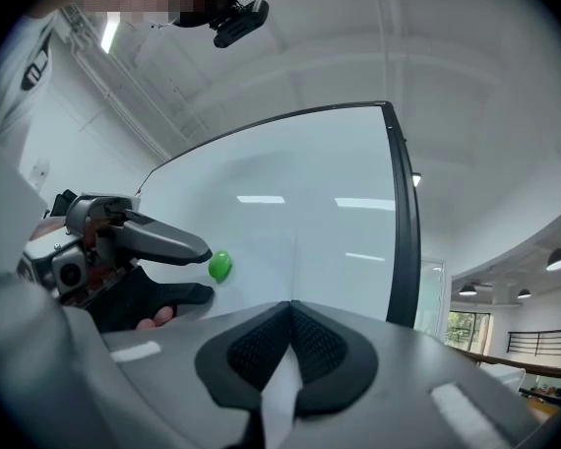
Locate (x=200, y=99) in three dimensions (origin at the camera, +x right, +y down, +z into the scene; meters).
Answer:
(-1.462, -2.206, 2.030)

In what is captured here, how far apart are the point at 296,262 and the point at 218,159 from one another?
0.942 feet

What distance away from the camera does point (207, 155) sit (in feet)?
1.14

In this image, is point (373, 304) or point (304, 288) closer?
point (373, 304)

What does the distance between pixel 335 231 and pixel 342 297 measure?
2.08 inches

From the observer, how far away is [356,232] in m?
0.11

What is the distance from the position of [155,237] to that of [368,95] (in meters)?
2.34

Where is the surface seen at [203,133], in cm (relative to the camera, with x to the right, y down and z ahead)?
(-155.5, -180.0, 253.2)

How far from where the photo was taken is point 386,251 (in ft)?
0.31

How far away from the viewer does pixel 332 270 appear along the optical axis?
0.11m

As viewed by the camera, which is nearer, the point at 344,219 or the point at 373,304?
the point at 373,304

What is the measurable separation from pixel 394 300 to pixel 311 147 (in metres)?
0.20

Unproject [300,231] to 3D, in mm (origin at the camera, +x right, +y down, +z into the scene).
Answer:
(18, 7, 134)

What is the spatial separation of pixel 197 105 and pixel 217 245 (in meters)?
3.34

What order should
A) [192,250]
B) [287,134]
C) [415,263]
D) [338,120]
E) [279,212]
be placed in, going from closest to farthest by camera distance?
[415,263], [192,250], [279,212], [338,120], [287,134]

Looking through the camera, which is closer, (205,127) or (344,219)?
(344,219)

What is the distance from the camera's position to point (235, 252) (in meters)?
0.15

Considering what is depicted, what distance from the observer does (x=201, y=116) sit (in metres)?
2.38

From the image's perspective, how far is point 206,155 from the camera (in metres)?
0.35

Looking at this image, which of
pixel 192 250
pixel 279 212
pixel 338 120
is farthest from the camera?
pixel 338 120

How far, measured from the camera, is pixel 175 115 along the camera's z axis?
6.517ft

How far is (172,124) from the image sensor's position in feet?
6.62

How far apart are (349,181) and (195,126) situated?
130.82 inches
